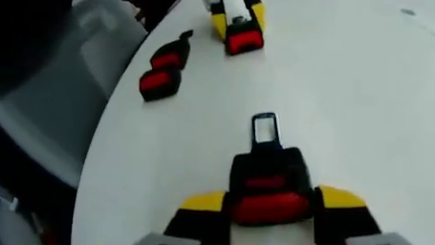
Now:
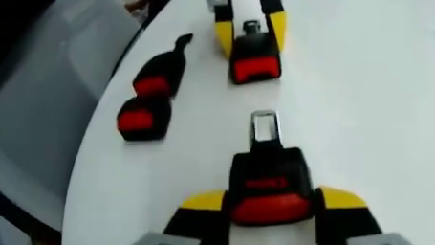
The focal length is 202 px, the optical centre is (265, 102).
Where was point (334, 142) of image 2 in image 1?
[303, 80]
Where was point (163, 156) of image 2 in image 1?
[175, 106]
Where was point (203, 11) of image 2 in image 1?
[201, 10]
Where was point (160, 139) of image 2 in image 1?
[173, 95]
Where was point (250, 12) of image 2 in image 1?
[237, 11]
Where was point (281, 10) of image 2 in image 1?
[259, 2]
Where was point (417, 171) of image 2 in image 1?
[375, 96]
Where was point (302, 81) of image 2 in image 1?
[280, 49]
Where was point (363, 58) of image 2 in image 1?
[330, 31]
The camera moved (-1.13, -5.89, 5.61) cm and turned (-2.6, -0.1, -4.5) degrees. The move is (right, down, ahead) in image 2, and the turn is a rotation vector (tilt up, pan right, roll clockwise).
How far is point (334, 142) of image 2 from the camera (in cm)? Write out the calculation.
Match in image 1: (303, 80)
Lens distortion: small
Without the rotation = (303, 80) rotated by (2.6, 0.1, 4.5) degrees = (306, 74)
Shift in y = 74 - 142 = -68 px
Pixels from centre = 74 - 102 = -28 px
Depth = (focal length * move down - pixels from centre * move ahead) / shift = (202 * (-5.89) - (-28) * 5.61) / (-68) = (-1189.78 - (-157.08)) / (-68) = -1032.7 / (-68) = 15.2 cm
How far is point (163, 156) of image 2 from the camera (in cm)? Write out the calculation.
Match in image 1: (175, 106)
Lens distortion: too large to triangulate
Depth by eye ~ 15.1 cm
